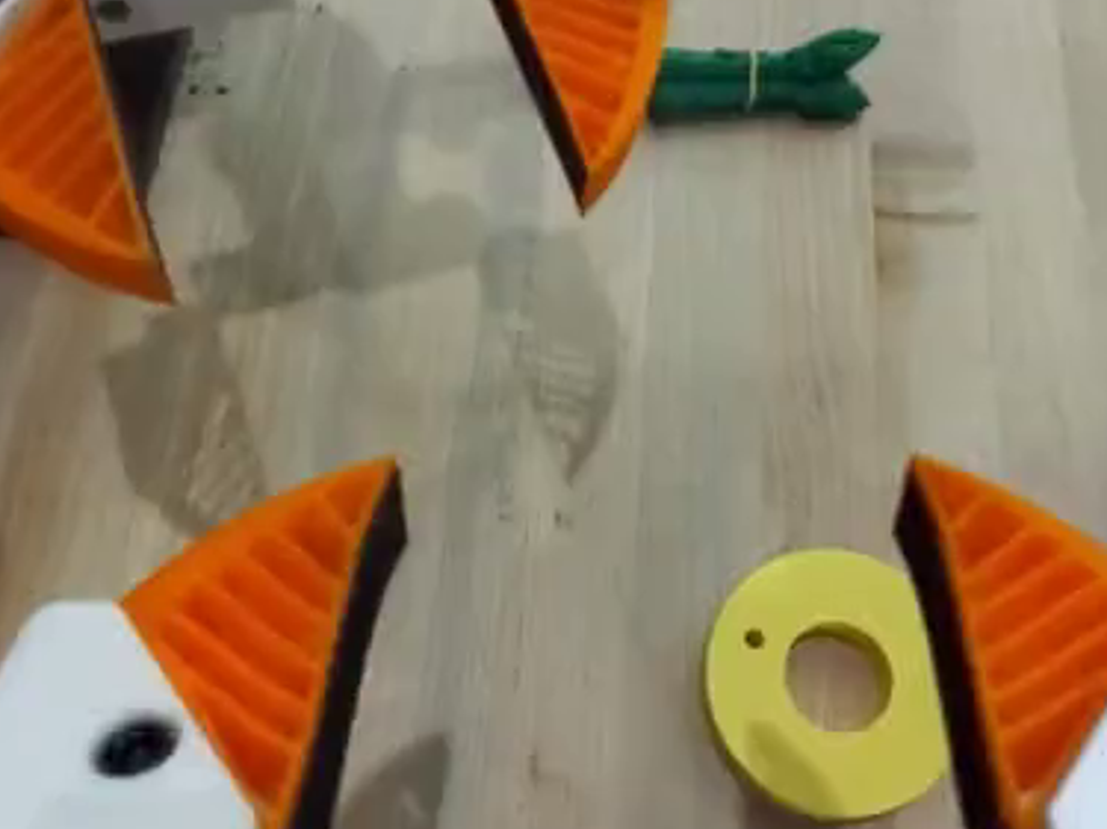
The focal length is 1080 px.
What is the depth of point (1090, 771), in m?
0.117
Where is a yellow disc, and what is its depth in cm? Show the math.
Position in the image: (822, 591)
Edge pixels: (795, 552), (845, 819)
Apparent span = sqrt((845 - 795)^2 + (819 - 552)^2) = 272 px
Physical span: about 8.8 cm
Distance = focal length * physical span / apparent span = 1080 * 8.8 / 272 = 34.9 cm
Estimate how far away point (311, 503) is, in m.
0.164
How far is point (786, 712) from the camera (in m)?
0.349
